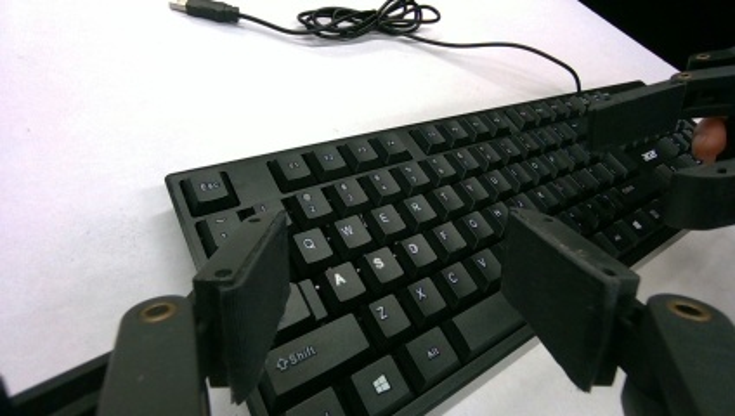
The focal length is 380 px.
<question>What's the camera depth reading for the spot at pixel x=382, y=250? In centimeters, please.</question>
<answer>About 16.1 centimetres.</answer>
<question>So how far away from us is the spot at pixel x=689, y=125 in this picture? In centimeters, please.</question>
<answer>About 33.3 centimetres.</answer>
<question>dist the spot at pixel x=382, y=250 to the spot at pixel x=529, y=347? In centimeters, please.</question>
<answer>About 8.5 centimetres.</answer>
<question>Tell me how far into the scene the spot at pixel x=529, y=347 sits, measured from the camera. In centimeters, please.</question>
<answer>About 17.5 centimetres.</answer>
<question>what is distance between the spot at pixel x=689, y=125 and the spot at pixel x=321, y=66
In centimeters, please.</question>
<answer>About 32.7 centimetres.</answer>
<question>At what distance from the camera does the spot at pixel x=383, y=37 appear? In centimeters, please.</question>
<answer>About 32.1 centimetres.</answer>
